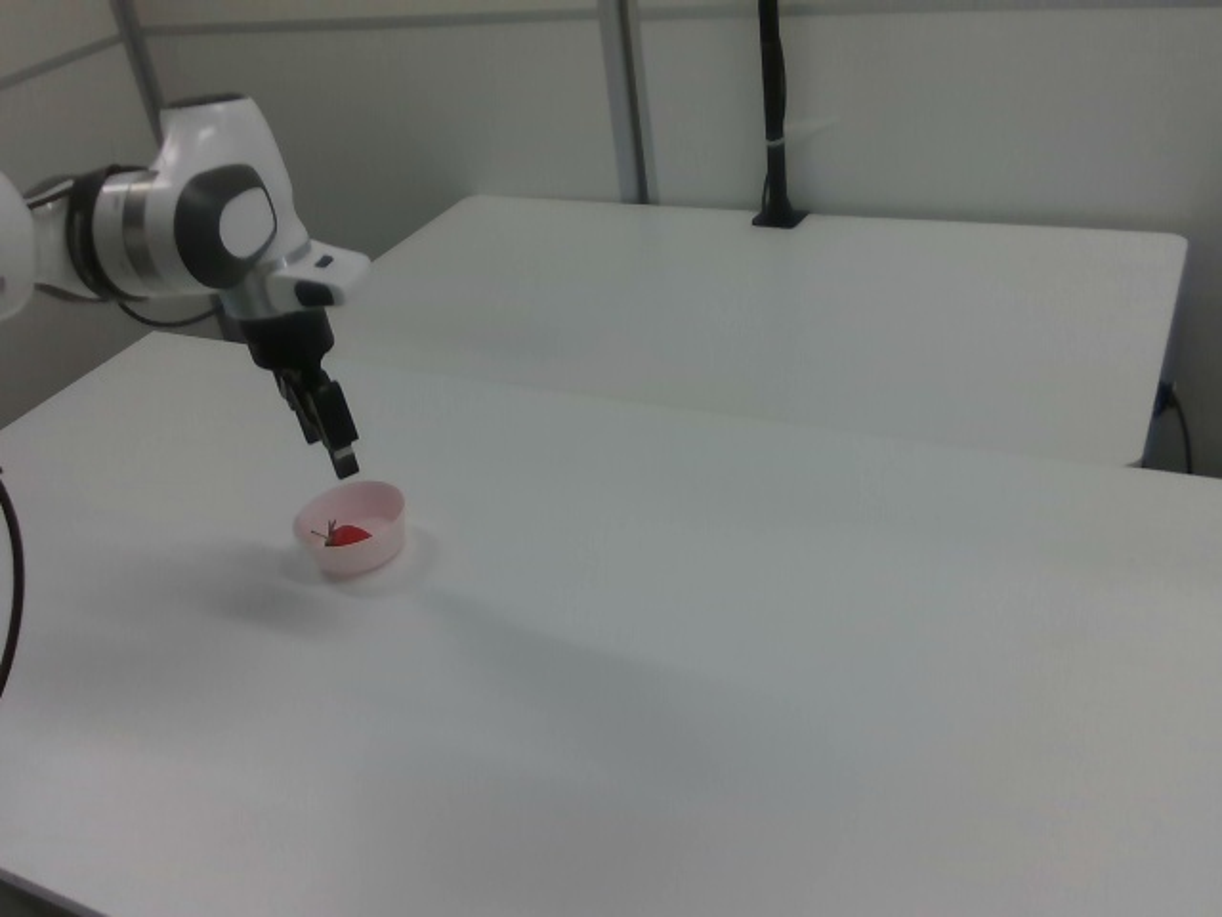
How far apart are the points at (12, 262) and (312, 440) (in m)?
0.489
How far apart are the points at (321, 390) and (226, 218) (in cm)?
19.0
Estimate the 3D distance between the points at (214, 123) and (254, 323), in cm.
18.3
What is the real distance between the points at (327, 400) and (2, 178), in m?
0.368
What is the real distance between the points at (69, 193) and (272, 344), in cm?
20.2
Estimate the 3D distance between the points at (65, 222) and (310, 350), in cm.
22.7
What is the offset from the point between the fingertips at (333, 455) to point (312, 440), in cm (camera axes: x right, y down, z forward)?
-2.8, -1.5, 2.9
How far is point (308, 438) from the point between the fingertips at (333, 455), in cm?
4.4
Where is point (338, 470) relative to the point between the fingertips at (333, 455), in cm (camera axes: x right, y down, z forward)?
1.6, 1.4, -4.4
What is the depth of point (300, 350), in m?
1.031
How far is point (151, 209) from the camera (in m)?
0.868
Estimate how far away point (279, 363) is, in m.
1.033
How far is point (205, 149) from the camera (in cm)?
90.3
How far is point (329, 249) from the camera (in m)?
1.023
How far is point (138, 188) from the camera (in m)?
0.882
